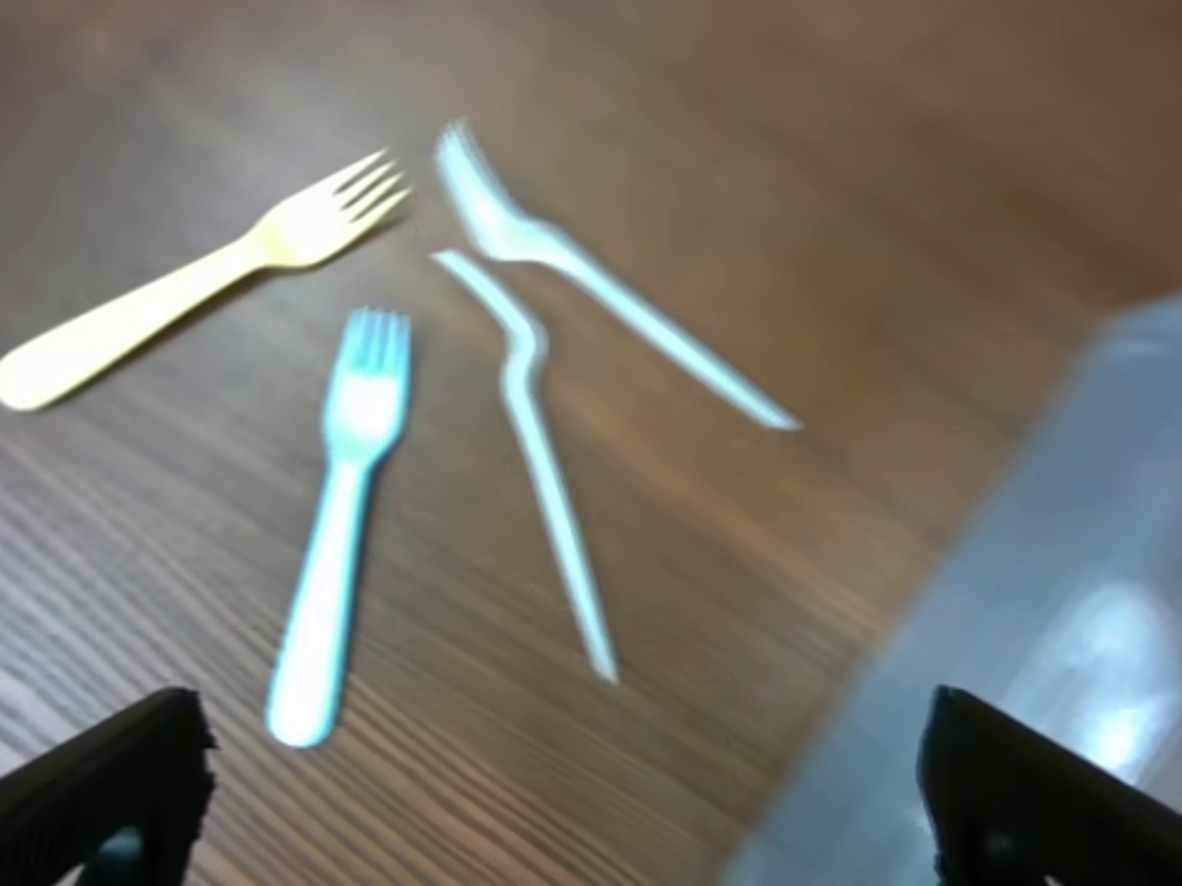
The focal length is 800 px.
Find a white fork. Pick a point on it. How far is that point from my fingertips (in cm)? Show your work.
Where the fingertips would meet: at (562, 728), depth ≈ 9.5 cm
White fork: at (368, 390), depth ≈ 29.2 cm
Ahead = object depth - fingertip depth = 29.2 - 9.5 = 19.7 cm
Right of the fingertips ≈ -7.3 cm
Down from the fingertips ≈ -5.4 cm
Distance = √(ahead² + right² + down²) = √(19.7² + (-7.3)² + (-5.4)²) = 21.7 cm
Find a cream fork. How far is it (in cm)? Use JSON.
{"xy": [331, 212], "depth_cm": 29.5}
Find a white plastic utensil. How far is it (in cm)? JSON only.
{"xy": [523, 331], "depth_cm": 30.1}
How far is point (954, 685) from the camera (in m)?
0.31
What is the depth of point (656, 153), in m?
0.31
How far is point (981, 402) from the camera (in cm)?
31.7
